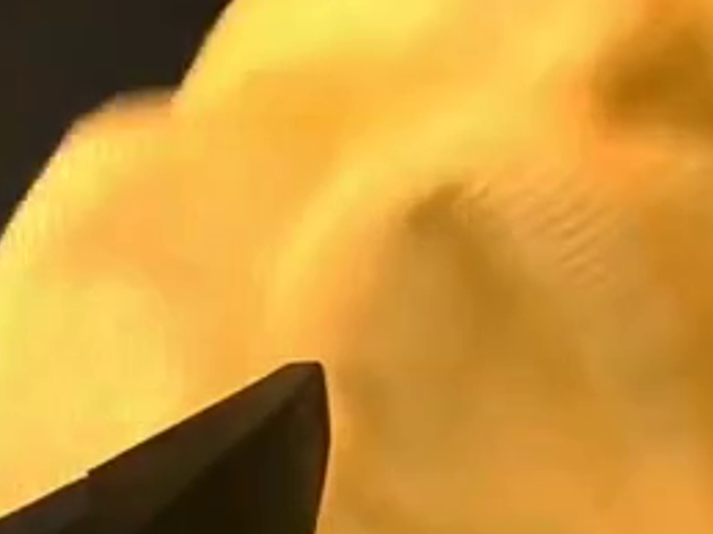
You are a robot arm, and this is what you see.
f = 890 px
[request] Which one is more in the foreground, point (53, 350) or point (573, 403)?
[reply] Point (573, 403), by the look of it.
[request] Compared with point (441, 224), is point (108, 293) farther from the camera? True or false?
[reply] true
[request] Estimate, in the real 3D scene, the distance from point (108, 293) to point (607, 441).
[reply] About 3.1 inches apart.
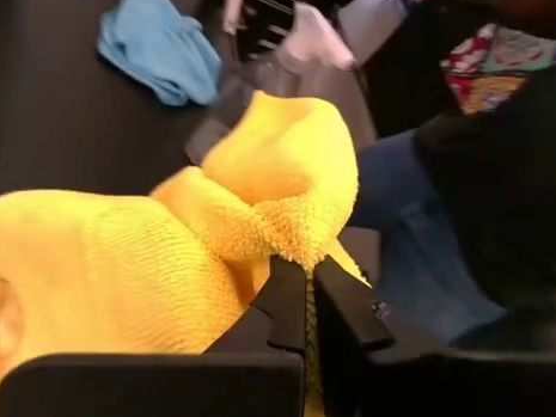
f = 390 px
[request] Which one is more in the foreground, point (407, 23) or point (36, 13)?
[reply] Point (36, 13), by the look of it.
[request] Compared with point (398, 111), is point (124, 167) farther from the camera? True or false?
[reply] false
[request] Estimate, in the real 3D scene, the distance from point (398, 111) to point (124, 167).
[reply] About 76.6 inches apart.
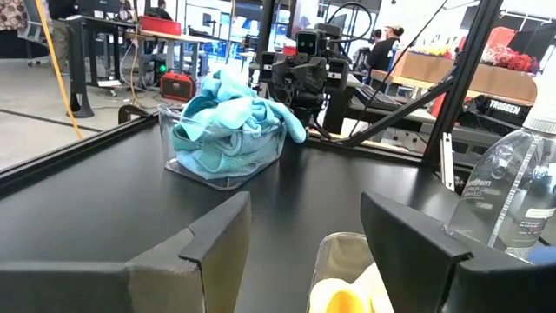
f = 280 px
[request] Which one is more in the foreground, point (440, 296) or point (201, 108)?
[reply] Point (440, 296), by the look of it.
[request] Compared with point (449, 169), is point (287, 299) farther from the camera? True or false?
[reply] false
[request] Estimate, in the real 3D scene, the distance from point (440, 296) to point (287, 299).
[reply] About 9.4 inches apart.
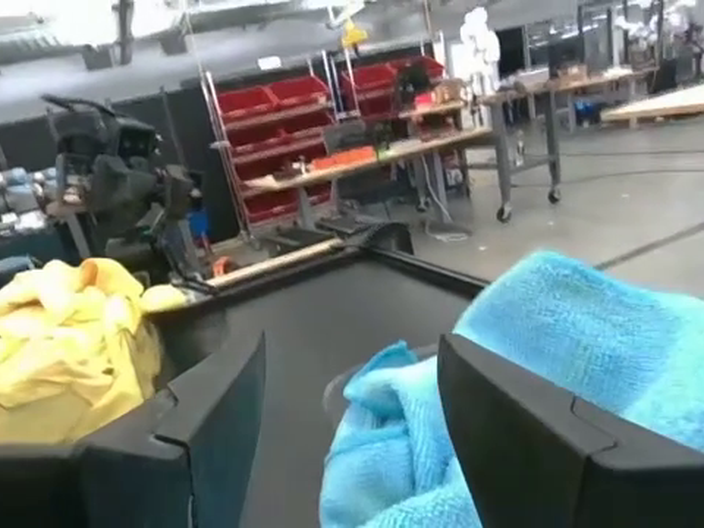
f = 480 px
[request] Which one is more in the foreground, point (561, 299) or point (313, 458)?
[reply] Point (561, 299), by the look of it.
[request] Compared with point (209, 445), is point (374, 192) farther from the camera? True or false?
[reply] true
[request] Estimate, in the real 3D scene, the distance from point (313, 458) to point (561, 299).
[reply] About 10.1 inches apart.
